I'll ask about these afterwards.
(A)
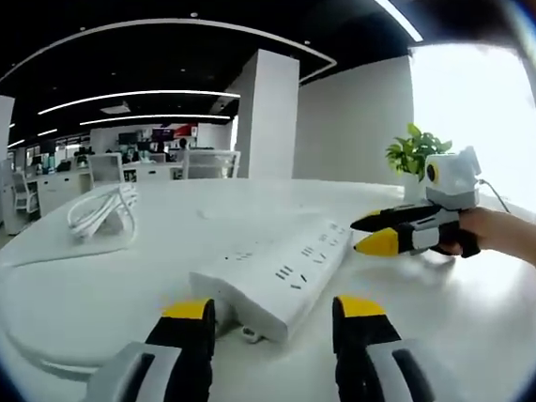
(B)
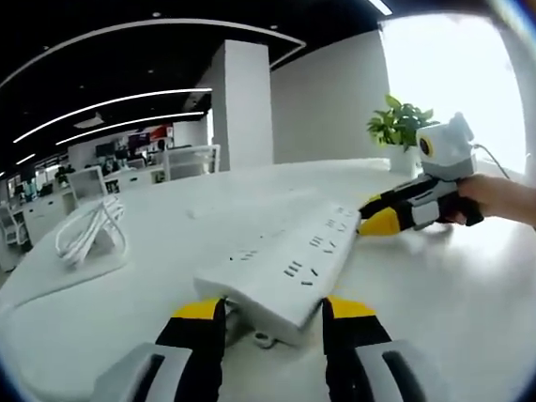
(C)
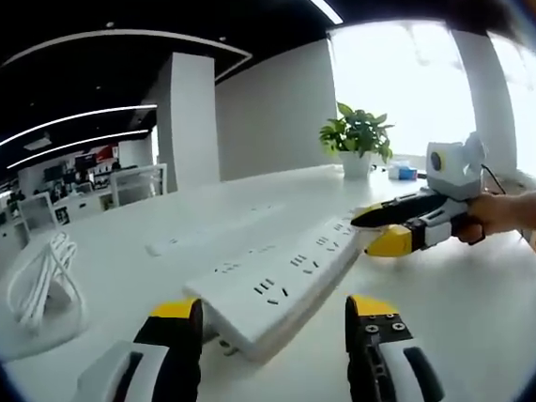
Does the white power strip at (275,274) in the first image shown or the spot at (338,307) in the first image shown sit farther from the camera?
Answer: The white power strip at (275,274) in the first image shown.
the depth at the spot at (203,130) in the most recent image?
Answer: 103.8in.
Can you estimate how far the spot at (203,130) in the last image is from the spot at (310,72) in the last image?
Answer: 66.8in.
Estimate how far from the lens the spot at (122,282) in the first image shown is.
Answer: 5.4in.
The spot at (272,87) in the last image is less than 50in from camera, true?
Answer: No.
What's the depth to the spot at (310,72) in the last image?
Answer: 86.6in.
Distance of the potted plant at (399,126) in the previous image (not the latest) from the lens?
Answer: 26.7in.
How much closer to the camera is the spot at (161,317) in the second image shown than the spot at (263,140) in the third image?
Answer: 112.3in.
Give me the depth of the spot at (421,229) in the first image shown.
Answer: 6.4in.
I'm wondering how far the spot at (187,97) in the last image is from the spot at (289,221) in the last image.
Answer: 108.0in.
